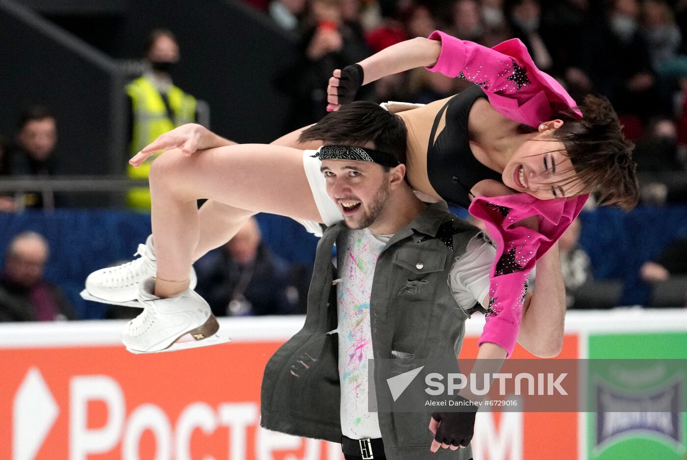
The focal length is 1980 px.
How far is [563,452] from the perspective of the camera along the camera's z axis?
352 inches

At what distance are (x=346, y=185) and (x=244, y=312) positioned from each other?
4.77 meters

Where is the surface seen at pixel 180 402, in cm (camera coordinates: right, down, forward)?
(-69, 73, 837)

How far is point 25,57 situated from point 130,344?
302 inches

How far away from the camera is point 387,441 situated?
5.98m

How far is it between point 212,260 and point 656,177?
3930 mm

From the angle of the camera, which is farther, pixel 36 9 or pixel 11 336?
pixel 36 9

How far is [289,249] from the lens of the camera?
1185cm

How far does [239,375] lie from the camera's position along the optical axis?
8.50m

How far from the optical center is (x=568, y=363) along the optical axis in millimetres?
8883

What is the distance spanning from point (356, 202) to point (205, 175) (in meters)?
0.50

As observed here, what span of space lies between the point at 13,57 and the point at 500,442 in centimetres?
624

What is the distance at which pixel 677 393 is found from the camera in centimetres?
923

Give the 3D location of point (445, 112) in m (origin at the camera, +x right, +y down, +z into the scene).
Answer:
(0.30, -0.35, 5.90)

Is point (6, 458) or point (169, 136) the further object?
point (6, 458)

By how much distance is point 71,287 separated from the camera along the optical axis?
10922 millimetres

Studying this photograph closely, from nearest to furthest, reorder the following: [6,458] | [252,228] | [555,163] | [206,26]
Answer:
[555,163]
[6,458]
[252,228]
[206,26]

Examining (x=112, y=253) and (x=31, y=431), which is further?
(x=112, y=253)

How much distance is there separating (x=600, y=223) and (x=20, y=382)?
18.5ft

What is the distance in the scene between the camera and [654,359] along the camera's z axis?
9195 mm

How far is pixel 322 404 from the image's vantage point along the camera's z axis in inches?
246

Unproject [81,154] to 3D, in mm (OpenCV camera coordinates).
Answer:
(-1869, -535, 14109)

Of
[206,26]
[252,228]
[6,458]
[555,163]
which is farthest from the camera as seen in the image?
[206,26]
